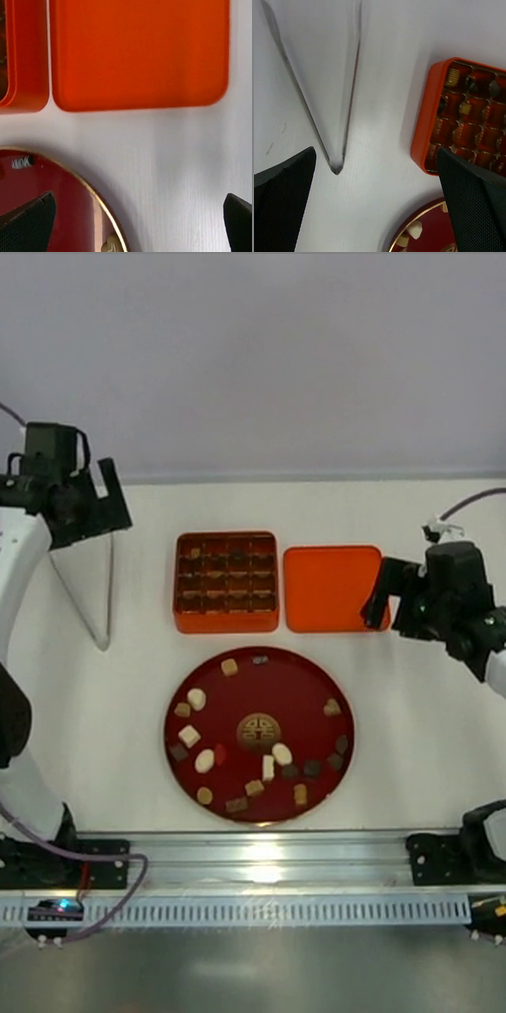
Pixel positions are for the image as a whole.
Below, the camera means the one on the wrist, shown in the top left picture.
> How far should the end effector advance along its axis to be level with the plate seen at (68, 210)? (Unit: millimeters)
It's 89 millimeters.
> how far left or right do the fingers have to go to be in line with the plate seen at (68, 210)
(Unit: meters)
0.083 meters left, roughly.
